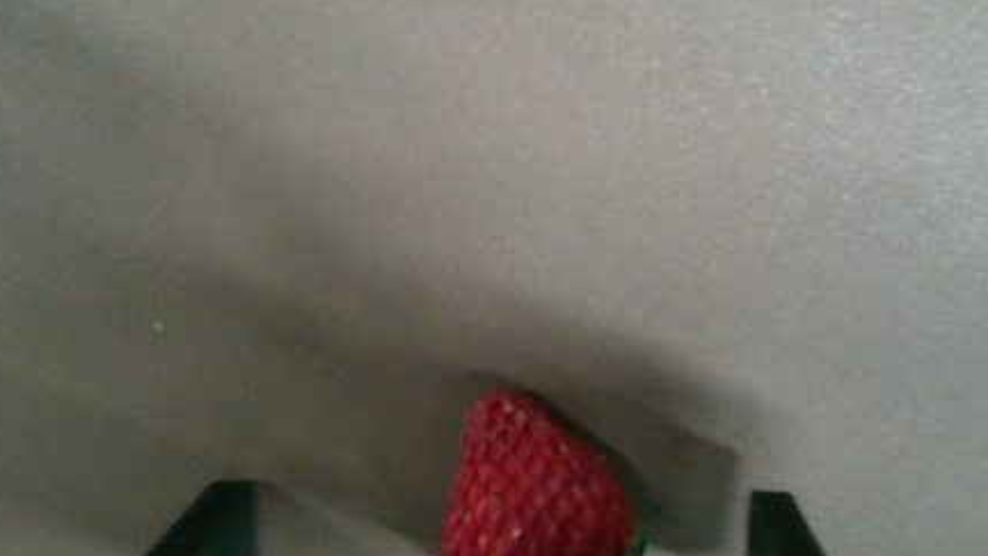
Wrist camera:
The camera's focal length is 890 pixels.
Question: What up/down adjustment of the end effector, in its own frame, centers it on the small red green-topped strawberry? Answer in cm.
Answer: 1.9 centimetres up

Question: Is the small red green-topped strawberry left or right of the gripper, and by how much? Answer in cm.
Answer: 0.8 centimetres right

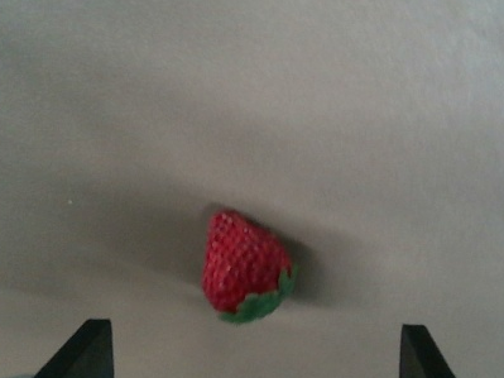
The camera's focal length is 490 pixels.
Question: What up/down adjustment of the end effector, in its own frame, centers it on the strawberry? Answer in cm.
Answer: 2.9 centimetres up

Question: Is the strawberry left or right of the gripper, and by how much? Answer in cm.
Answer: 0.2 centimetres left

